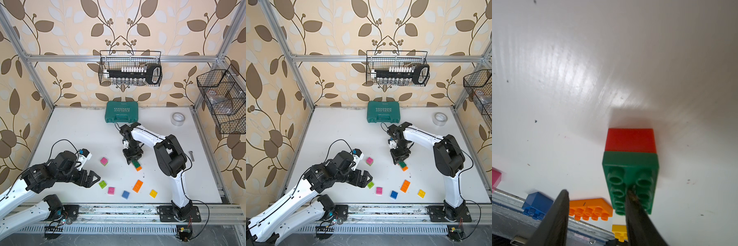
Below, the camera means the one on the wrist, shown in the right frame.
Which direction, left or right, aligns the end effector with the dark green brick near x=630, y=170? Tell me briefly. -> The dark green brick near x=630, y=170? right.
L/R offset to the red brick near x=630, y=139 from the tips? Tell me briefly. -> That's 2.3 cm right.
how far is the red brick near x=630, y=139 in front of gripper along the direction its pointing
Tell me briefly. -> 1.5 cm along the approach axis.
